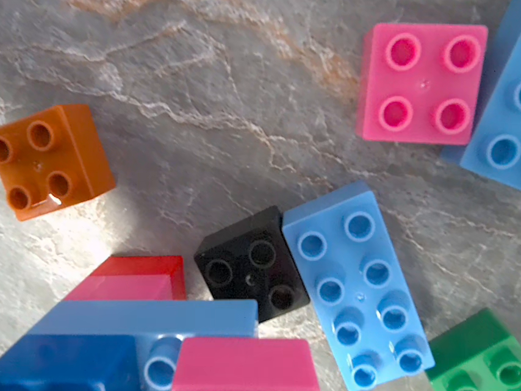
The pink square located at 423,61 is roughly 3 cm across.
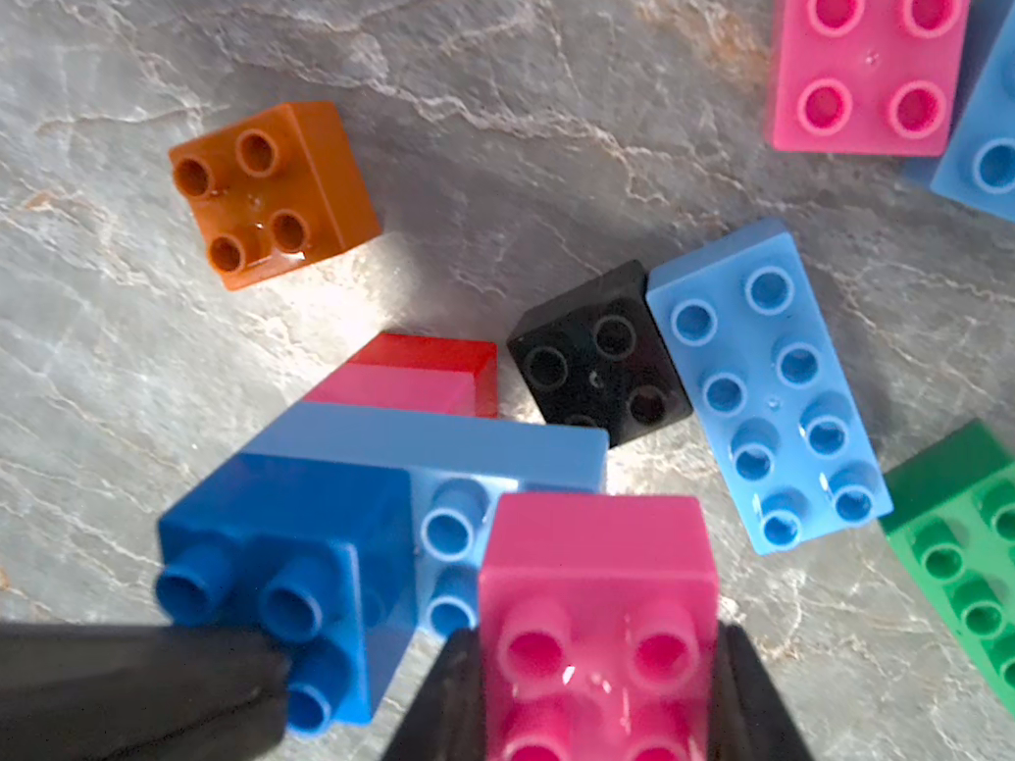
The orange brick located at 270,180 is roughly 4 cm across.
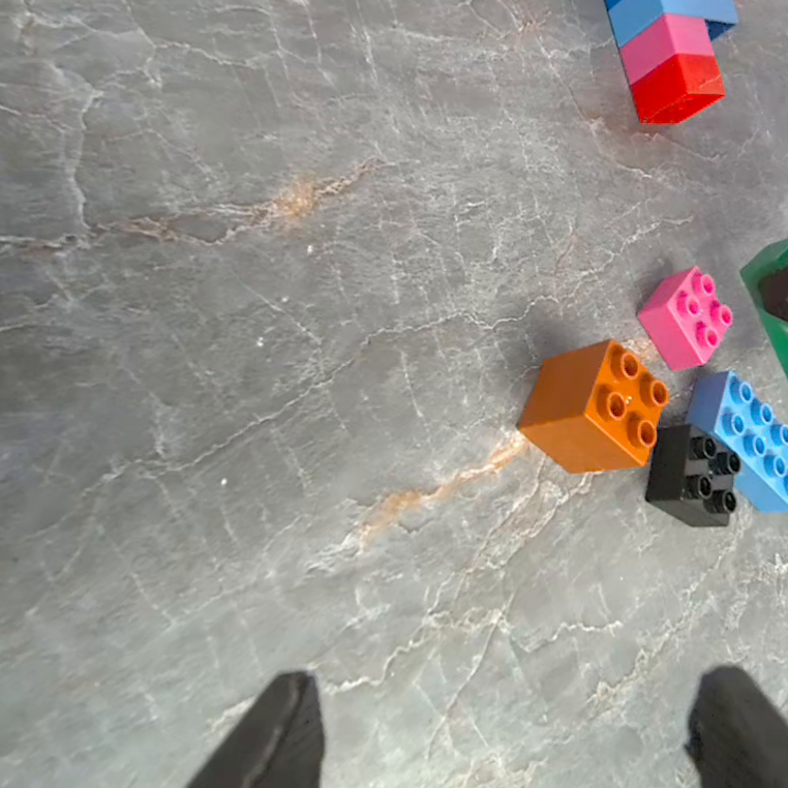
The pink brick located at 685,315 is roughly 4 cm across.
